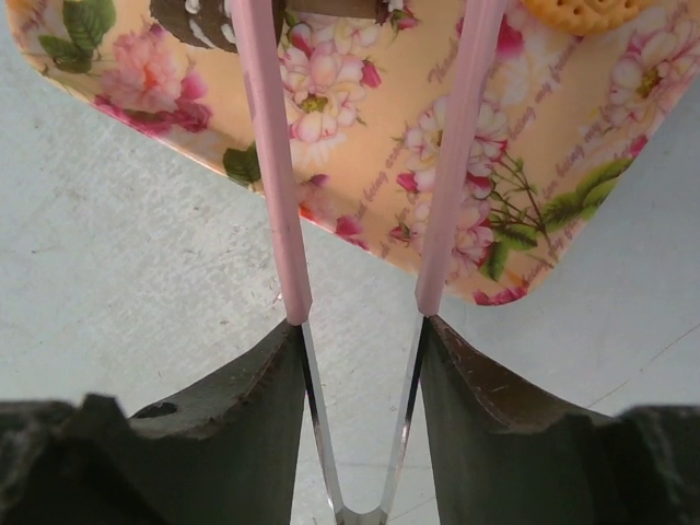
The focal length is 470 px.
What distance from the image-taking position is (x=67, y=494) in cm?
3.7

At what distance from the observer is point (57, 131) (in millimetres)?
195

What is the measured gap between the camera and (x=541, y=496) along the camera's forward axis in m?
0.052

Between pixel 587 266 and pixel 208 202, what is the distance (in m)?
0.156

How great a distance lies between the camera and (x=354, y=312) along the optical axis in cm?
20.5

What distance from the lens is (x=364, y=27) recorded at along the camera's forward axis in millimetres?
162

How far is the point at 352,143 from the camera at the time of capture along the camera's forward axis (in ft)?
0.581

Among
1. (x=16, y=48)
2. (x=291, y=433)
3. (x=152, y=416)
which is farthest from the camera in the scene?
(x=16, y=48)

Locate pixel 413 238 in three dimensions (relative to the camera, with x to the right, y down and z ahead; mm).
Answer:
(25, -9, 185)

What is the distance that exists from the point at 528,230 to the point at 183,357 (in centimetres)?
16.5

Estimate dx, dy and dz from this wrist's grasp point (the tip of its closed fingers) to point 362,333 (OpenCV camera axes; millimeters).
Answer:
(2, 13, 59)

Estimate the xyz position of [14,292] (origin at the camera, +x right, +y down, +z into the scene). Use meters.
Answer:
(-0.158, 0.014, 0.225)

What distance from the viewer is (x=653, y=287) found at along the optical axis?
184 millimetres

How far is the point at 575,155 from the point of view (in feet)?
0.551

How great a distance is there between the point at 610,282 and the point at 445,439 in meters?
0.126

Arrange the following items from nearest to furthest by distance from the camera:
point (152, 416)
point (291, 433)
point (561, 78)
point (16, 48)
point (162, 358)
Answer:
point (152, 416), point (291, 433), point (561, 78), point (16, 48), point (162, 358)

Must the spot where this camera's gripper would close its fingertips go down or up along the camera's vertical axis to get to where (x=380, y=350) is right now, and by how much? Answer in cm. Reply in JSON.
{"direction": "down", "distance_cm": 2.1}

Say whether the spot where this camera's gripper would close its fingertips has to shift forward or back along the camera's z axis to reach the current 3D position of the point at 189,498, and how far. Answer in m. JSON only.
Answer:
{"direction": "back", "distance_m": 0.093}

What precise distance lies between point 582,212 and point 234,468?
14.4 centimetres

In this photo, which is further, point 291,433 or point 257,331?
point 257,331

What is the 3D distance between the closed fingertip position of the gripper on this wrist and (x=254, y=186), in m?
0.065

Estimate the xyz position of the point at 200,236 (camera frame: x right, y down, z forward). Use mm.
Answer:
(-63, -11, 202)

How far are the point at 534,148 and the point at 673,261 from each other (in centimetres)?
7.3

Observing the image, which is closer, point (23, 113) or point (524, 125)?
point (524, 125)

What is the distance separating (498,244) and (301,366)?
0.096 metres

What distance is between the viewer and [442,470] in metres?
0.104

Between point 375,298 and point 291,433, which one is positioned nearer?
point 291,433
